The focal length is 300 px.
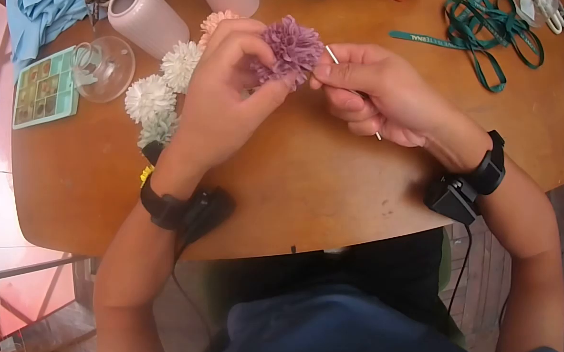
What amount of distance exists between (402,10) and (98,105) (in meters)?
0.46

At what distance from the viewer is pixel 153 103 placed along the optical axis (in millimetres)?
319

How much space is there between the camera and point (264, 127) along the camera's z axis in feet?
1.11

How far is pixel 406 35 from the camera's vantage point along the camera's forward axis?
0.32 m

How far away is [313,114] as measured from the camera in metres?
0.33

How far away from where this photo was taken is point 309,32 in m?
0.22

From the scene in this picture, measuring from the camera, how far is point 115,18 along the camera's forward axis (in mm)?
240

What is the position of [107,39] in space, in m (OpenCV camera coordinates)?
(-0.246, -0.200, 0.339)

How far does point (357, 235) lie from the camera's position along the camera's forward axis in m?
0.32

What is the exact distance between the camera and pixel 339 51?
0.24m

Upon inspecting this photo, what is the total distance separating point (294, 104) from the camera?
0.33 meters

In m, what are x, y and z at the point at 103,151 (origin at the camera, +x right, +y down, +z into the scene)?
(-0.254, -0.034, 0.365)

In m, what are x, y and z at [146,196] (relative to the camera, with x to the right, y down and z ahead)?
(-0.126, 0.021, 0.257)
